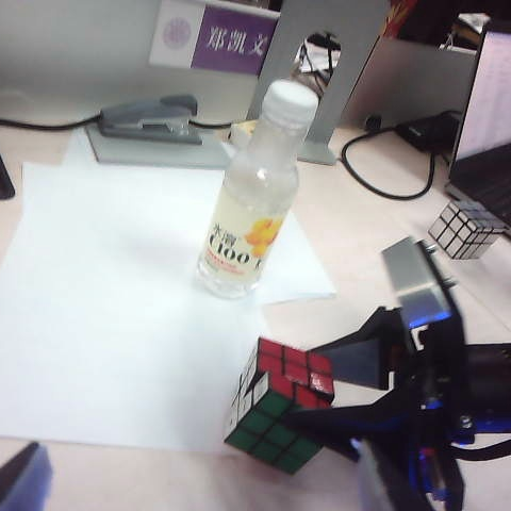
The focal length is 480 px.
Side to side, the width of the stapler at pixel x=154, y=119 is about 4.9 centimetres.
